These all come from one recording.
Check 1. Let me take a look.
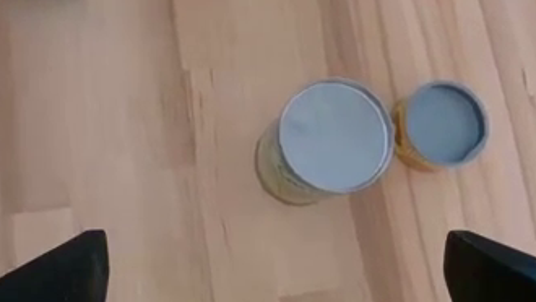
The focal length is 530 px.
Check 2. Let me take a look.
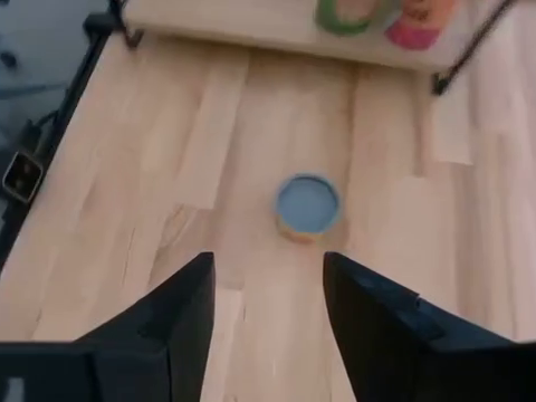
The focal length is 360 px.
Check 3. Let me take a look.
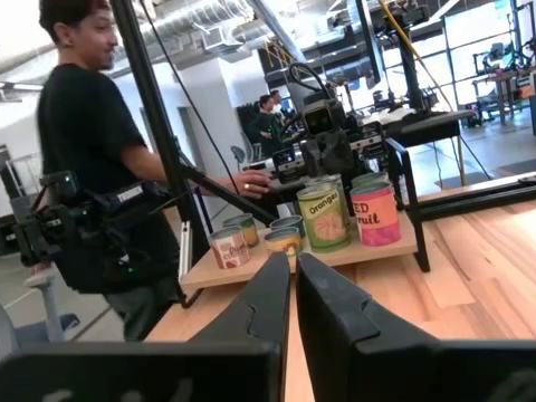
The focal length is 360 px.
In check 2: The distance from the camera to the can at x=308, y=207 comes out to 15in.
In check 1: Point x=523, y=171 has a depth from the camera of 17in.
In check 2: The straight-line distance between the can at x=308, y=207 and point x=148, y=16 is 12in.
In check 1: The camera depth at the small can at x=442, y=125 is 16in.
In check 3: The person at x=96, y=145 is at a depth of 37in.
